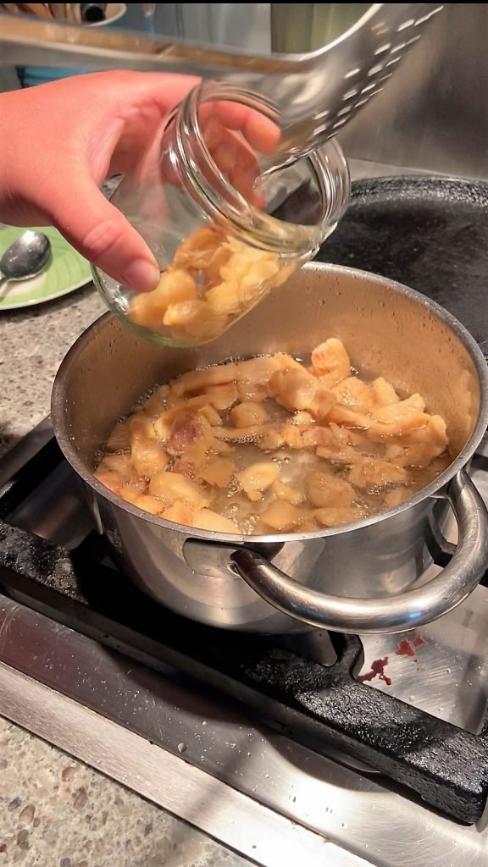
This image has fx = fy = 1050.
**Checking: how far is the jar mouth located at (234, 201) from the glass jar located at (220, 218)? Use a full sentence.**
The vector from the jar mouth located at (234, 201) to the glass jar located at (220, 218) has a length of 0.3 inches.

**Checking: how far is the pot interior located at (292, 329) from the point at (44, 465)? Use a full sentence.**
The vector from the pot interior located at (292, 329) to the point at (44, 465) has a length of 6.1 inches.

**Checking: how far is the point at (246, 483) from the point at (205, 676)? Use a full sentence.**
The vector from the point at (246, 483) to the point at (205, 676) has a length of 4.0 inches.

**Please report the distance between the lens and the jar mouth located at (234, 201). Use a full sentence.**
The range from the camera to the jar mouth located at (234, 201) is 15.8 inches.

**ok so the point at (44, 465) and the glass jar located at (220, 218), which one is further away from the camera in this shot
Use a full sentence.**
Ranking the point at (44, 465) and the glass jar located at (220, 218) by depth, the farther comes out as the point at (44, 465).

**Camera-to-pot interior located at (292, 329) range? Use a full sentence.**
Looking through the camera, the pot interior located at (292, 329) is about 22.7 inches away.

